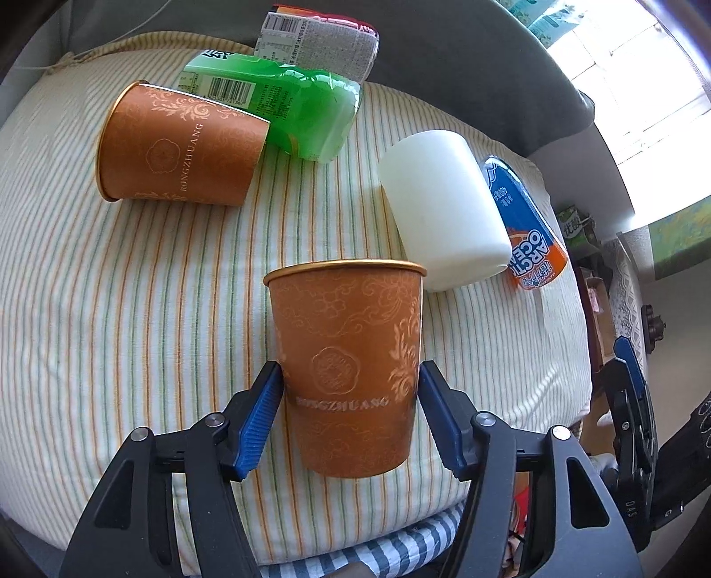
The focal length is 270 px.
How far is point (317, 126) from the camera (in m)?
0.14
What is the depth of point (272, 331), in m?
0.14
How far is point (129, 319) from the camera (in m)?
0.11
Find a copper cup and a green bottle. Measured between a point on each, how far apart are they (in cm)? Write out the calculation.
Copper cup: pixel (346, 319), depth ~ 8.8 cm
Green bottle: pixel (309, 109), depth ~ 13.2 cm
Difference in the image plane ~ 11.9 cm
Depth difference = 13.2 - 8.8 = 4.4 cm
Straight-line distance = sqrt(difference in the image plane**2 + depth difference**2) = sqrt(11.9**2 + 4.4**2) = 12.7 cm
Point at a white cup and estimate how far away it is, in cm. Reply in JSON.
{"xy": [450, 225], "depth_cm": 14.4}
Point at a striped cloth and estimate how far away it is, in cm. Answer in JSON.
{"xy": [137, 315], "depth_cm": 11.2}
